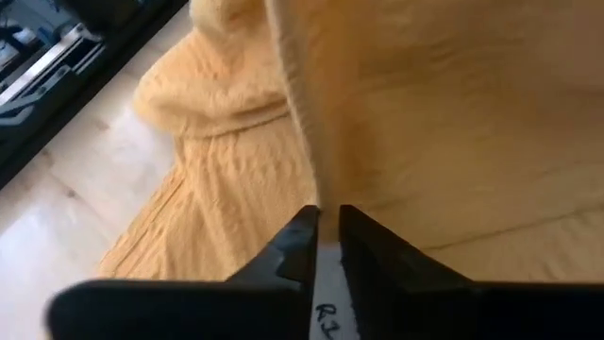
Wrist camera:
The gripper is lined up with the cloth at (454, 182) once it moves 4.9 cm right and 0.9 cm up.
The cloth at (454, 182) lies ahead of the gripper tips, along the gripper axis, by 1.4 cm.
